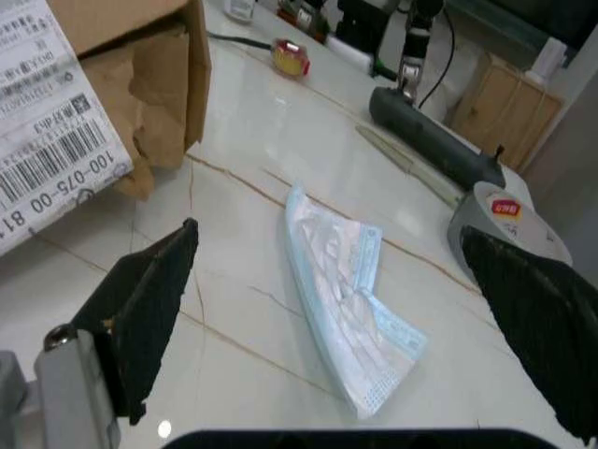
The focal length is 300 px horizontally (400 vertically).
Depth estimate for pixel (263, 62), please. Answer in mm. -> Approx. 478 millimetres.
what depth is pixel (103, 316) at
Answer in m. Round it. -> Approx. 0.07 metres.
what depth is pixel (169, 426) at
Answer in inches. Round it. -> Approx. 6 inches.
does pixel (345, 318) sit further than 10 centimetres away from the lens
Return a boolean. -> True
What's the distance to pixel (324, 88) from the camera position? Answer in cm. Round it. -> Approx. 50 centimetres.
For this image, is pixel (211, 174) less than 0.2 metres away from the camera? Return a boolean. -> False
